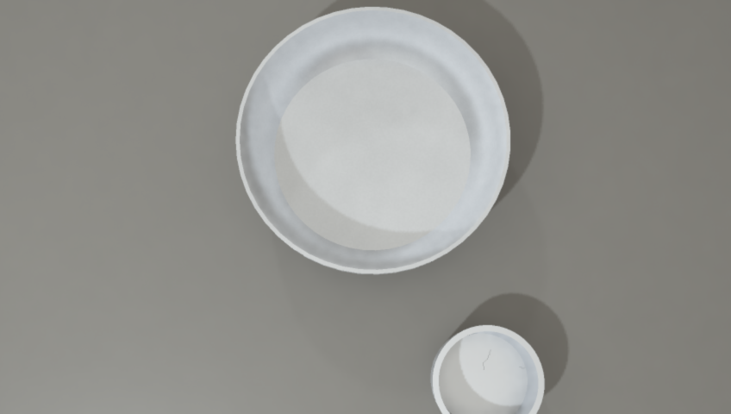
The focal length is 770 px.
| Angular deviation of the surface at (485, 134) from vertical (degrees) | 32 |
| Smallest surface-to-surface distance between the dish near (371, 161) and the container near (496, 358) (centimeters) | 2.7 |
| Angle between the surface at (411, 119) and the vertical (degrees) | 90 |
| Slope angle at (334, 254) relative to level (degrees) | 56 |
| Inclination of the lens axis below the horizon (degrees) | 80 |
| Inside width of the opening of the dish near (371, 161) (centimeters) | 9.9 |
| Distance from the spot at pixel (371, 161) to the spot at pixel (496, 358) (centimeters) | 9.1 |
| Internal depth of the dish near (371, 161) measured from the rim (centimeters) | 2.6 |
